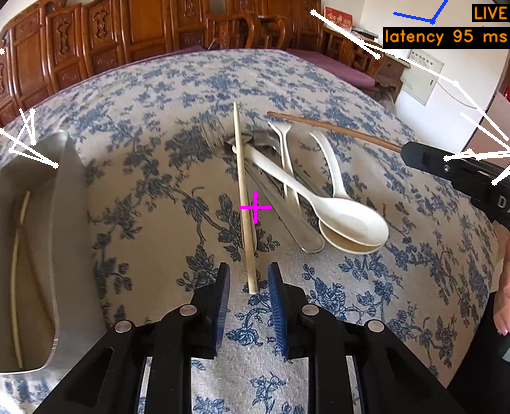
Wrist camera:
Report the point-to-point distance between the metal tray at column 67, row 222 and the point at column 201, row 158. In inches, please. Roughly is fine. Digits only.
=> 5
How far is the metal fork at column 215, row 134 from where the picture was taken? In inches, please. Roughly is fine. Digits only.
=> 9
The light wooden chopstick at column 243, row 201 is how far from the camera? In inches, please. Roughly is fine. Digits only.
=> 6
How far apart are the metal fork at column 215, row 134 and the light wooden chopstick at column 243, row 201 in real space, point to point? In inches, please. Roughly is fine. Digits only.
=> 4
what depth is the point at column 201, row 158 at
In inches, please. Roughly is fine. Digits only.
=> 8
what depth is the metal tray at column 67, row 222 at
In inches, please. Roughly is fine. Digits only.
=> 4
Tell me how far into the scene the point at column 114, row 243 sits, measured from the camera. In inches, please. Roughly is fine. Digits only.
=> 5
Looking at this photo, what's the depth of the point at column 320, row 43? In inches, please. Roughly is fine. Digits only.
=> 45
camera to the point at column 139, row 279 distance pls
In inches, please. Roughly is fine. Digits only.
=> 5
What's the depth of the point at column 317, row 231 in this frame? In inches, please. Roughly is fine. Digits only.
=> 6
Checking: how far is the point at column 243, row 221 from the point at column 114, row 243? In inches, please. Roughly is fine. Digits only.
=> 4
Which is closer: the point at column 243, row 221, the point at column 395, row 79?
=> point at column 243, row 221
